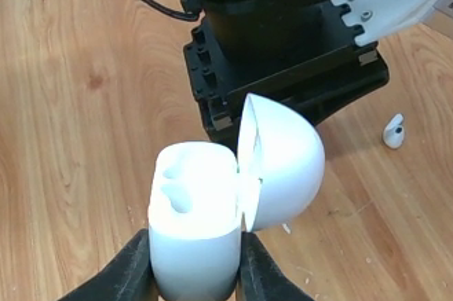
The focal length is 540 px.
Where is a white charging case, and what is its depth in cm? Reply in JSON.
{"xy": [205, 188], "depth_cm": 11.5}
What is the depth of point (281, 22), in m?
0.25
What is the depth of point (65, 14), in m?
0.48
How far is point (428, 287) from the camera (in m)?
0.31
